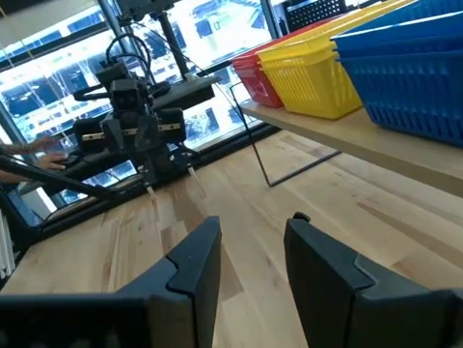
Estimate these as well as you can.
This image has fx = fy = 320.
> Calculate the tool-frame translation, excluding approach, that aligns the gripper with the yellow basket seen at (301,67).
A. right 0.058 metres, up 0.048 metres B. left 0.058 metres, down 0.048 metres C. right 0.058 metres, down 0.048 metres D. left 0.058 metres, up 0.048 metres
A
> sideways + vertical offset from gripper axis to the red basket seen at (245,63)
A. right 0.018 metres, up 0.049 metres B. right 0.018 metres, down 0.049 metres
A
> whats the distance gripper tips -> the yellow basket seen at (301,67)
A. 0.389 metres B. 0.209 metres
B
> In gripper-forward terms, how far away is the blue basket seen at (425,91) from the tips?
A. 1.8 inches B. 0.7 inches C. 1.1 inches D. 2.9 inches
D
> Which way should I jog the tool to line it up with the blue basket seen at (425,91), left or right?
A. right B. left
A
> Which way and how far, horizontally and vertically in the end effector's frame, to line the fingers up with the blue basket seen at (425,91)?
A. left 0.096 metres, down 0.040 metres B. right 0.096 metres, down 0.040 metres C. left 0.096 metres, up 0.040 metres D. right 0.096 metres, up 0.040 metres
D
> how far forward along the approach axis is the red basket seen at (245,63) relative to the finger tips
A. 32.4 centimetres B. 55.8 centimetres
A
